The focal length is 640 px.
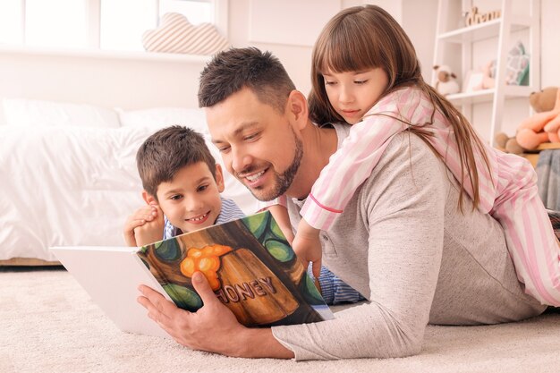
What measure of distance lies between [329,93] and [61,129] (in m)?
1.51

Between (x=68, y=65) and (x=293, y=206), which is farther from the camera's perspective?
(x=68, y=65)

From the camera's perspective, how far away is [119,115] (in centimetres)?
391

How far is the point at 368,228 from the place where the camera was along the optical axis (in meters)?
1.22

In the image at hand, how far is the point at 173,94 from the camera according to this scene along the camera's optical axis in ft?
13.9

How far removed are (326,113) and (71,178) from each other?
53.8 inches

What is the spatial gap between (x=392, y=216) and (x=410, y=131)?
0.18m

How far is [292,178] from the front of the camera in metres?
1.28

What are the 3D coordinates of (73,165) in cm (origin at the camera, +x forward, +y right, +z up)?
(249, -80, 8)

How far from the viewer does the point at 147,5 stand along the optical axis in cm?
430

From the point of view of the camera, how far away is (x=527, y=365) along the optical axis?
3.45ft

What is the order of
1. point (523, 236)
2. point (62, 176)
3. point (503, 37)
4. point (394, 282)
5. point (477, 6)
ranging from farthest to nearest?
point (477, 6)
point (503, 37)
point (62, 176)
point (523, 236)
point (394, 282)

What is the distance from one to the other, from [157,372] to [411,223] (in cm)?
48

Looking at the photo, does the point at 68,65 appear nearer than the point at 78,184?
No

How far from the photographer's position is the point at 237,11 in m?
4.37

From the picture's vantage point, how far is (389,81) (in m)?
1.35

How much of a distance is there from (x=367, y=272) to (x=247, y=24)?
3.30 m

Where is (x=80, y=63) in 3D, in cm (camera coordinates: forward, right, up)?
(405, -126, 78)

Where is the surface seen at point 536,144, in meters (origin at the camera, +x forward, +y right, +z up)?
(3.02, 1.21, 0.20)

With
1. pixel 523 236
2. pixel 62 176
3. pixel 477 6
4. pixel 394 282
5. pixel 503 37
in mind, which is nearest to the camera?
pixel 394 282

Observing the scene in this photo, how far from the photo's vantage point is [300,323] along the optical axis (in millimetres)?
1112

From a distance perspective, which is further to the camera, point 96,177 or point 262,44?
point 262,44

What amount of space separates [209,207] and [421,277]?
2.52 feet
